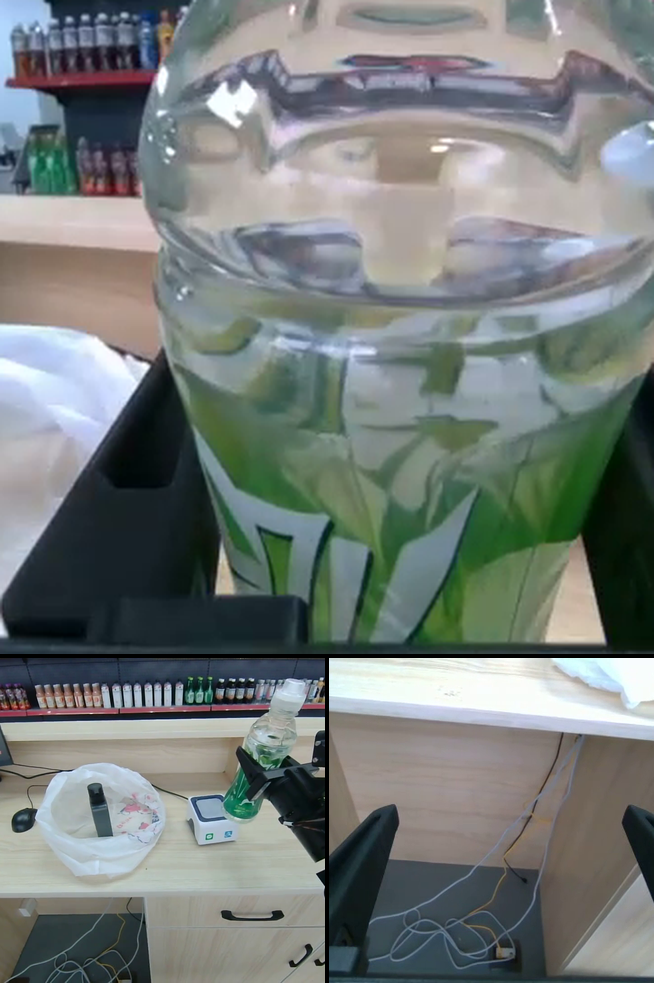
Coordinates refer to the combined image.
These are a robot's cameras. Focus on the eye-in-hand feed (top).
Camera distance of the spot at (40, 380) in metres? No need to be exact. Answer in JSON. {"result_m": 0.4}
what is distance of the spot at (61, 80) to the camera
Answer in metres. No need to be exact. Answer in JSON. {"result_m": 2.1}
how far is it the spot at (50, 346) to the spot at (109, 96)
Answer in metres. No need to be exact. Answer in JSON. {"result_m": 2.1}
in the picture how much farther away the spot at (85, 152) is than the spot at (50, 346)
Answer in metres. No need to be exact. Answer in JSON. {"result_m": 1.9}
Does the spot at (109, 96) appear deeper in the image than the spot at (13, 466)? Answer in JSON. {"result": true}
